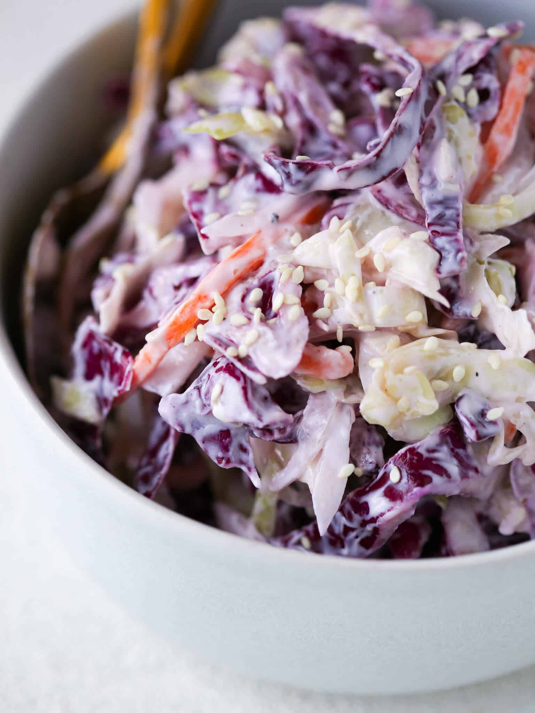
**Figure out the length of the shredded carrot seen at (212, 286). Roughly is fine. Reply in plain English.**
I'd say 53 millimeters.

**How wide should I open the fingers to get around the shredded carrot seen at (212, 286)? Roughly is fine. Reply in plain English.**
It's about 5 millimeters across.

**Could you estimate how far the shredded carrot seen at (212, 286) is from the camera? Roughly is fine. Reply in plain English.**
Around 238 millimeters.

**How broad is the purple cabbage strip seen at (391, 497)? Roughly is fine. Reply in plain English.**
About 10 millimeters.

